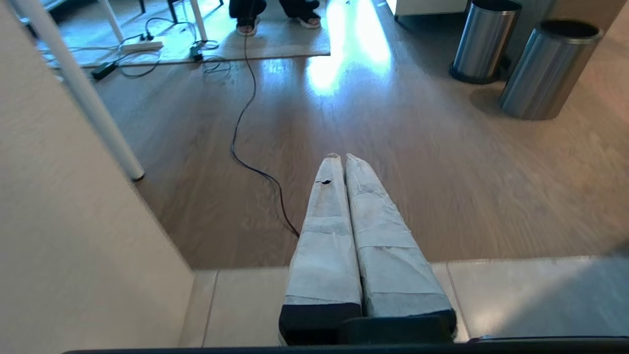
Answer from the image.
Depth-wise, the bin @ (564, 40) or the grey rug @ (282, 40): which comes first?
bin

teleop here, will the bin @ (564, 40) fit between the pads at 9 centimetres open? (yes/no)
No.

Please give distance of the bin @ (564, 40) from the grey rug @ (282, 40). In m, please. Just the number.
1.334

